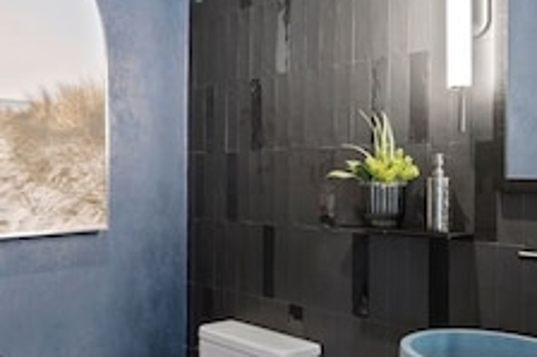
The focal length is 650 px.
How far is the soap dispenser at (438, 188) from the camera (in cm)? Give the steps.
Endpoints: (438, 152), (438, 233)
True size ≈ 18.7 cm
Size in the image = 233 - 152 = 81 px
Depth = focal length · true size / size in the image = 650 · 18.7 / 81 = 150.1 cm
